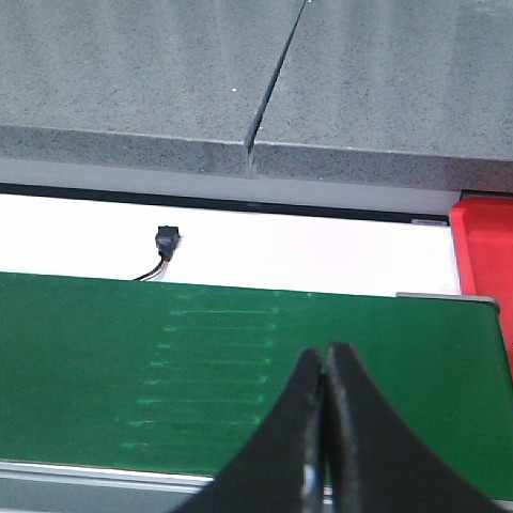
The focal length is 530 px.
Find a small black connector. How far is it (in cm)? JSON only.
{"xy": [168, 235], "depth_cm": 53.7}
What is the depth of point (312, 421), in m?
0.08
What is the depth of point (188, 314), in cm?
38.9
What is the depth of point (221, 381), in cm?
34.9
